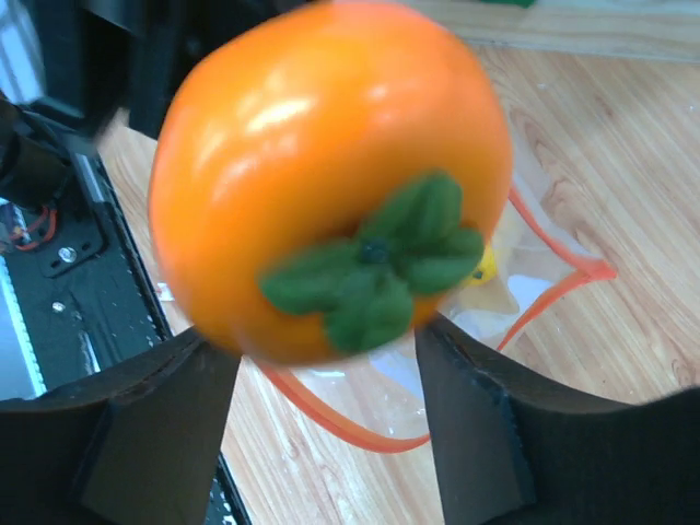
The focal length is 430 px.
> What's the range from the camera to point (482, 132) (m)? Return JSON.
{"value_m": 0.091}
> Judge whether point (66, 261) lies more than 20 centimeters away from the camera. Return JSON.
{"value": true}
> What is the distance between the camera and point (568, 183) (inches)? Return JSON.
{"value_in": 14.4}
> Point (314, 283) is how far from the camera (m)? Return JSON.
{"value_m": 0.088}
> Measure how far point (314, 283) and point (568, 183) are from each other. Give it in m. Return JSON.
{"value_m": 0.348}
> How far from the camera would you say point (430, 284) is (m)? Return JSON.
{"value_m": 0.097}
